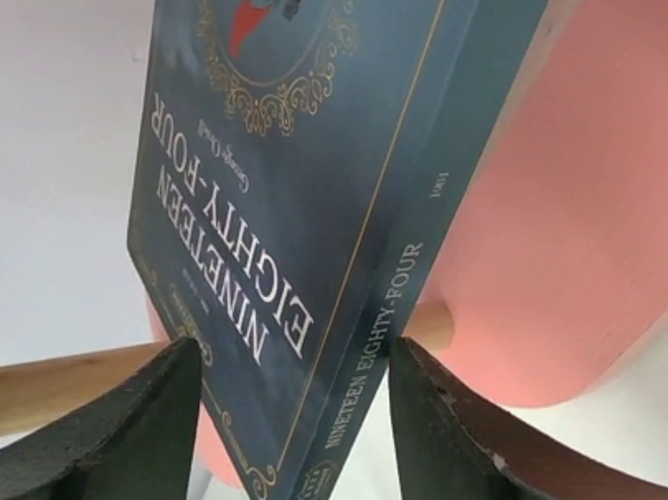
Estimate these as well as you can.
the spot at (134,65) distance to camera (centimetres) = 40.0
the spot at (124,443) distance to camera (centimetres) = 8.4
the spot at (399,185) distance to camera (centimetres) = 12.3
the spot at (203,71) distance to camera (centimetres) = 19.3
